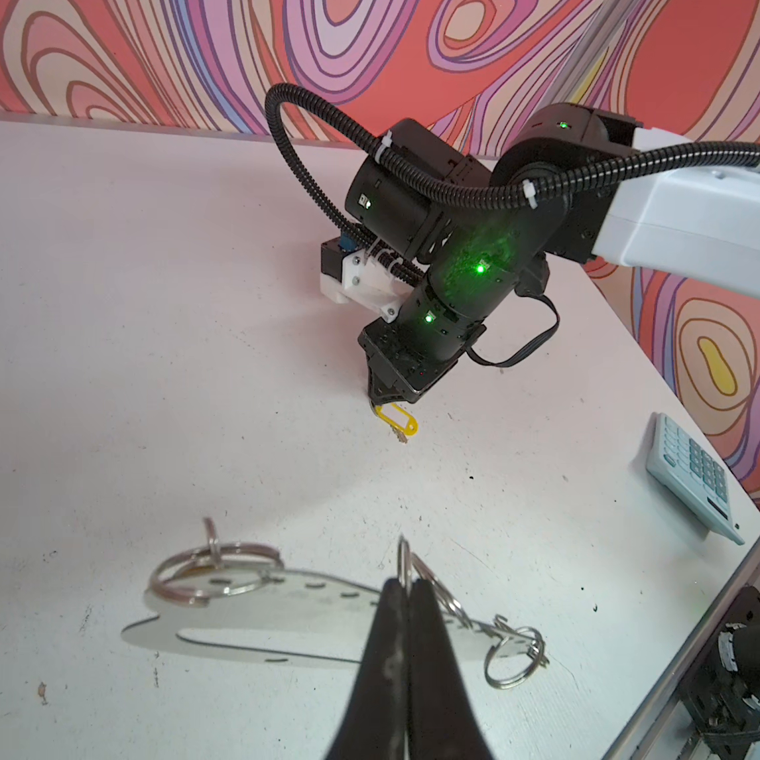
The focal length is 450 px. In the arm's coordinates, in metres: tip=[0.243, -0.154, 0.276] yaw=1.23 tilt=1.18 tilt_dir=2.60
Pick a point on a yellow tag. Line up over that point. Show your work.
Yellow tag: at (408, 430)
Where the gripper would land: (223, 695)
Gap right in the picture ≈ 0.130 m
Gap up in the picture ≈ 0.205 m
Picture right, in the arm's axes = (cos(yaw), sin(yaw)) = (cos(1.23), sin(1.23)) = (0.334, 0.942)
Picture up, in the arm's axes = (-sin(yaw), cos(yaw)) = (-0.942, 0.334)
Move = gap right * picture right + gap up * picture up = 0.130 * (0.334, 0.942) + 0.205 * (-0.942, 0.334) = (-0.150, 0.191) m
Target = tip + move = (0.243, -0.154) + (-0.150, 0.191) = (0.093, 0.037) m
Distance to move = sqrt((-0.150)^2 + 0.191^2) = 0.243 m
Lined up before moving (within 0.02 m)? 0.243 >= 0.02, so no
